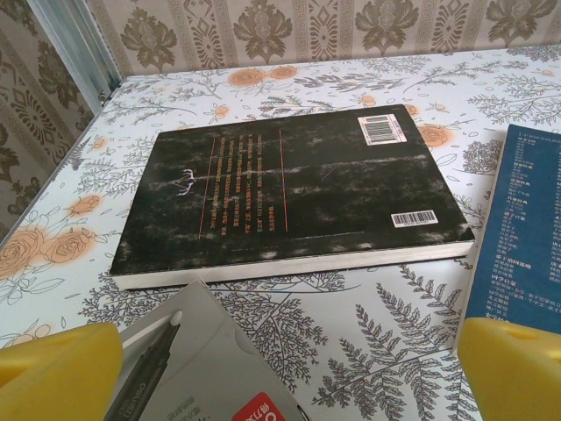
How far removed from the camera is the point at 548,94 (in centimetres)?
29.6

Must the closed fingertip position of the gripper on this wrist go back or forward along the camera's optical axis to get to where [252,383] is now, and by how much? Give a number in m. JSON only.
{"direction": "forward", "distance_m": 0.038}

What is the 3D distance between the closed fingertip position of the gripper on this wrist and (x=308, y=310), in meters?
0.095

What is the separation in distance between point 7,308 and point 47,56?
0.290 meters

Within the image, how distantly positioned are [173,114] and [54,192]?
127mm

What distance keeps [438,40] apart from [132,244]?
39.6 centimetres

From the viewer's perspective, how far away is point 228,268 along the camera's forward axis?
0.637 feet

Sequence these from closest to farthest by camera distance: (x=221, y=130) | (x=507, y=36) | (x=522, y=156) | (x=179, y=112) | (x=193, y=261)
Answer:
(x=193, y=261)
(x=522, y=156)
(x=221, y=130)
(x=179, y=112)
(x=507, y=36)

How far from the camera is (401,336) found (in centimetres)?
17.1

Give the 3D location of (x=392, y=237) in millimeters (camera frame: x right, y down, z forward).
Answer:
(62, 15, 195)

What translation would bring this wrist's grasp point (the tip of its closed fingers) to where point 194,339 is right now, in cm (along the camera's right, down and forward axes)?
(-4.0, 2.1, 5.2)

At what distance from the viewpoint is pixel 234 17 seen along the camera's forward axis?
1.276ft

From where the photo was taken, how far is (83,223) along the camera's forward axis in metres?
0.248

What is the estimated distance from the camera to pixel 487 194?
229 mm

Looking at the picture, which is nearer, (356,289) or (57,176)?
(356,289)

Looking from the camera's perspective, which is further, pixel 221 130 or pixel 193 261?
pixel 221 130

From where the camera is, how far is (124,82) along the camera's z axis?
1.299 feet

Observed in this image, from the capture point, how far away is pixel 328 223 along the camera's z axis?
0.206m

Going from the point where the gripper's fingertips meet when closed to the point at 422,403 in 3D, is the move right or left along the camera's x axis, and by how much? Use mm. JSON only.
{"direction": "right", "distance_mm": 60}

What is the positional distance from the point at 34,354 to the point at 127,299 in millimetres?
137

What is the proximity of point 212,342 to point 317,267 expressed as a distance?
0.249 ft

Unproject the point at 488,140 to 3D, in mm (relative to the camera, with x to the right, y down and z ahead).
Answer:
(160, -55, 264)

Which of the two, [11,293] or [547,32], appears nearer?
[11,293]

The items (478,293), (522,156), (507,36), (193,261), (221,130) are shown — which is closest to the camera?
(478,293)

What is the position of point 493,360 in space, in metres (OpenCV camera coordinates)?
(0.049, 0.035, 0.079)

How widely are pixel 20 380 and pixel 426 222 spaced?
19.1 centimetres

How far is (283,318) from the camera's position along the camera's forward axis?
0.184m
